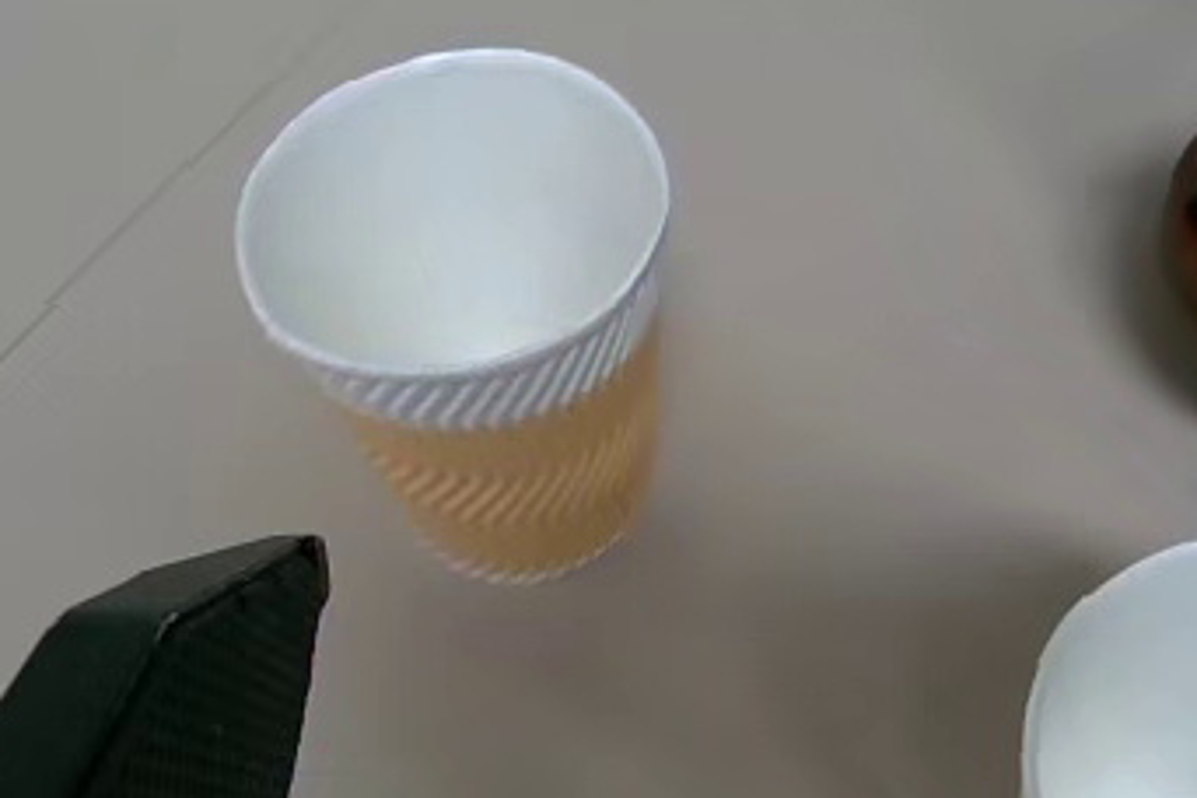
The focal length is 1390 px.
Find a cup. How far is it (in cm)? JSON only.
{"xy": [453, 225], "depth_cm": 26.0}
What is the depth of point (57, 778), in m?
0.07
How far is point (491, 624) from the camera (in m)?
0.28
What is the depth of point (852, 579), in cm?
27.9
